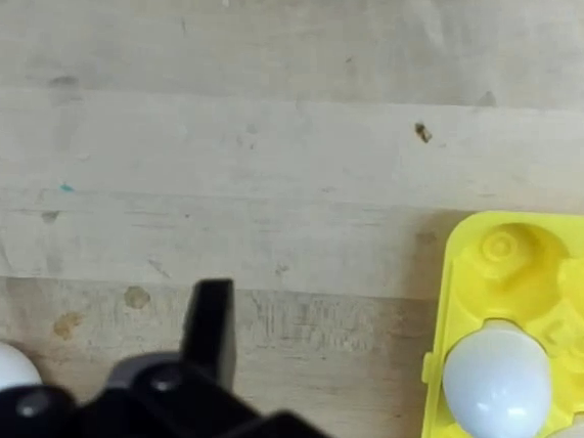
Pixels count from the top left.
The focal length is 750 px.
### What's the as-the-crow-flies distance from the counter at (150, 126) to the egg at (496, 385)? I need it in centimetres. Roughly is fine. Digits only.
18

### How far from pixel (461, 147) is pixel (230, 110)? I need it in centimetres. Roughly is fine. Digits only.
10

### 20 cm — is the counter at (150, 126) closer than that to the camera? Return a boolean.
false

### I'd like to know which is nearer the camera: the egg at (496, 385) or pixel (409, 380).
egg at (496, 385)

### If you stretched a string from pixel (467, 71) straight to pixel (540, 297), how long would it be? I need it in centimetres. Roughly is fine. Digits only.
10

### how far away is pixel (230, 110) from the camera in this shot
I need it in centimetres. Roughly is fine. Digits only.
31

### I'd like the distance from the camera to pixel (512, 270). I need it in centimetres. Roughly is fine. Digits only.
33

